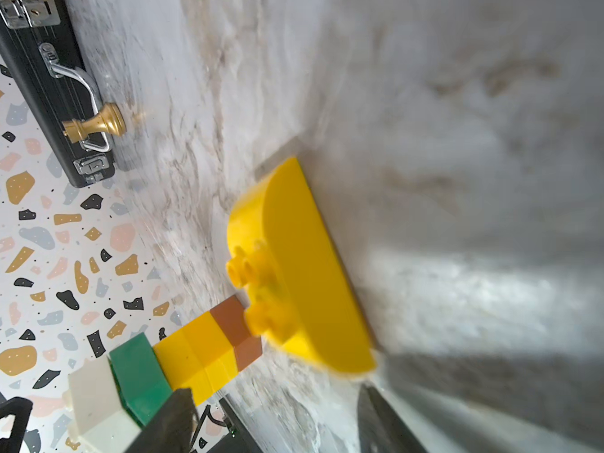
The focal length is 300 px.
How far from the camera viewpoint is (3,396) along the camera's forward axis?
0.541 metres

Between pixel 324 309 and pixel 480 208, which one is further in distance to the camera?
pixel 324 309

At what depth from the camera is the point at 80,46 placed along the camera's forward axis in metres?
0.287

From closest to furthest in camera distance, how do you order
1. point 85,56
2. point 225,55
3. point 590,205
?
point 590,205
point 225,55
point 85,56

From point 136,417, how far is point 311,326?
122mm

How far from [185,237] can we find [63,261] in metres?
0.535

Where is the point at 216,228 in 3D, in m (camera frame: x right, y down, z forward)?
(-0.052, 0.001, 0.176)

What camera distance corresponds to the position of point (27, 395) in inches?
22.12

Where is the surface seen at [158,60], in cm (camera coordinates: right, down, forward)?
(-7.0, -7.5, 14.1)

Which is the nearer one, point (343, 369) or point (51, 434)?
point (343, 369)

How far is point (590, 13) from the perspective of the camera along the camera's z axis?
0.122 ft

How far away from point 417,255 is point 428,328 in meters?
0.019

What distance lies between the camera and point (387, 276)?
0.260 ft

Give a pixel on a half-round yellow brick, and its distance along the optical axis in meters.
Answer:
(300, 267), 0.084 meters

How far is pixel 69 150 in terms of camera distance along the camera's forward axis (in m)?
0.370

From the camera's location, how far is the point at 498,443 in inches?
2.89

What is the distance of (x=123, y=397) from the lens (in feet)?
0.456

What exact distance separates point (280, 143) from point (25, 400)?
12.16 inches
